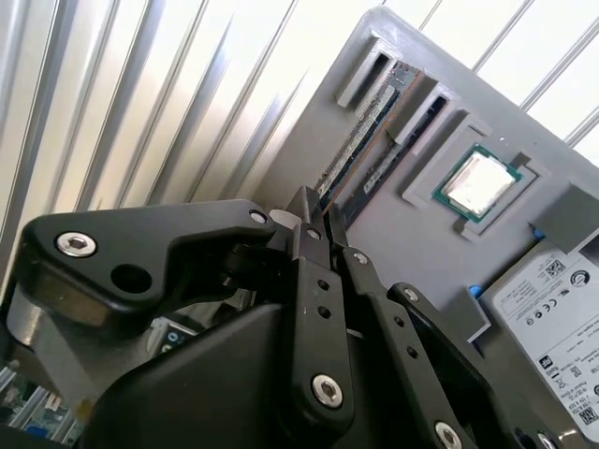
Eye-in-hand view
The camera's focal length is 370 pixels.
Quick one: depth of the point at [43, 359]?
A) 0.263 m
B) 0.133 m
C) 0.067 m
C

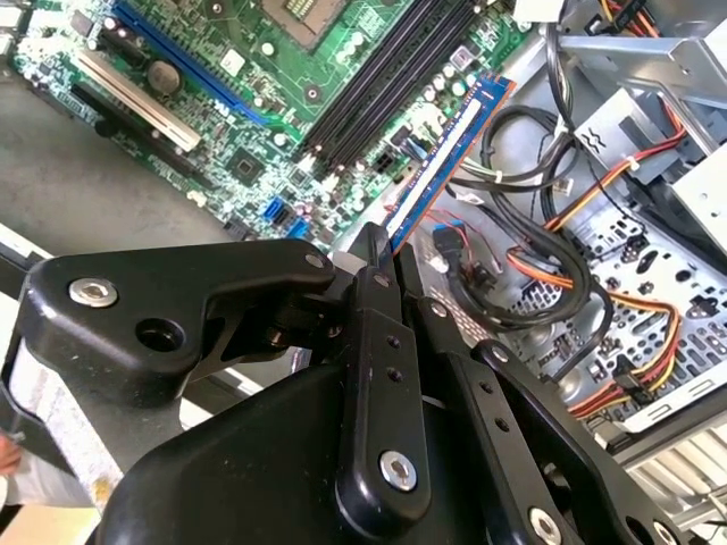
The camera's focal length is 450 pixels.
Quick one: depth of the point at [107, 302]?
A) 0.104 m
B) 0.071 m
B

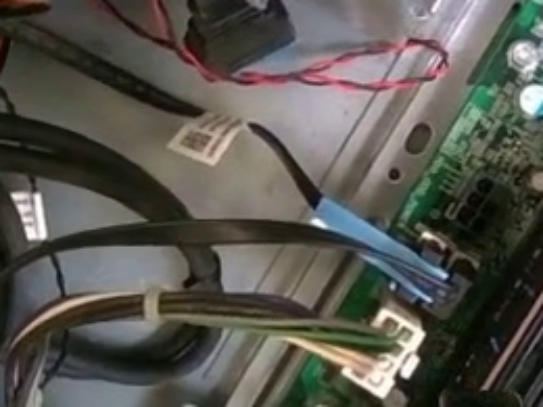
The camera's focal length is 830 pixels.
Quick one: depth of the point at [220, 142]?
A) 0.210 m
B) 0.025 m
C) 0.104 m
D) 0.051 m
A

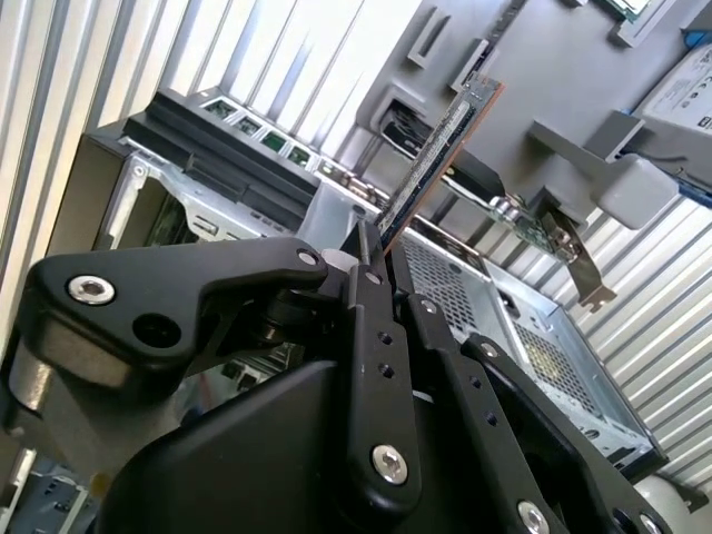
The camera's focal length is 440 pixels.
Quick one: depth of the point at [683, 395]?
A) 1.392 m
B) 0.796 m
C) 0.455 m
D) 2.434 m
C

